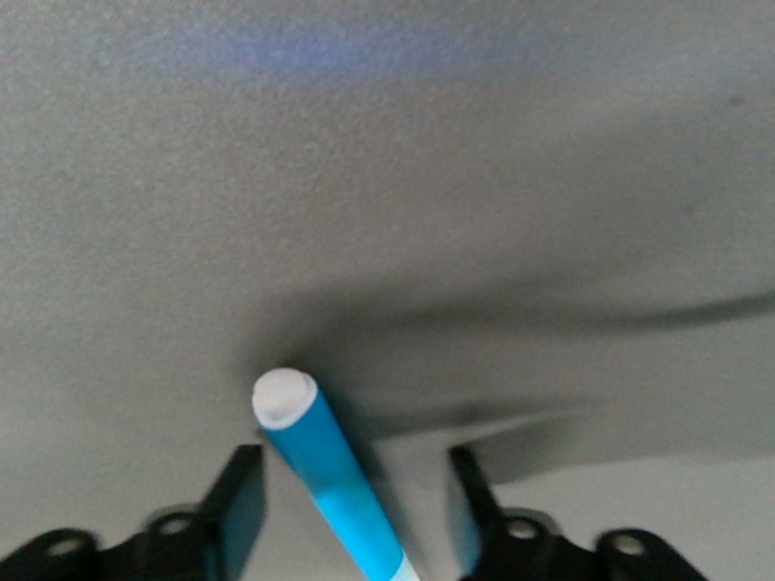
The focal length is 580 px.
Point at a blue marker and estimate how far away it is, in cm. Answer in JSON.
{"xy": [292, 411], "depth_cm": 12.1}
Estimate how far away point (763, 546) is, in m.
0.165
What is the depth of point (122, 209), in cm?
10.1
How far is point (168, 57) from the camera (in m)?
0.081
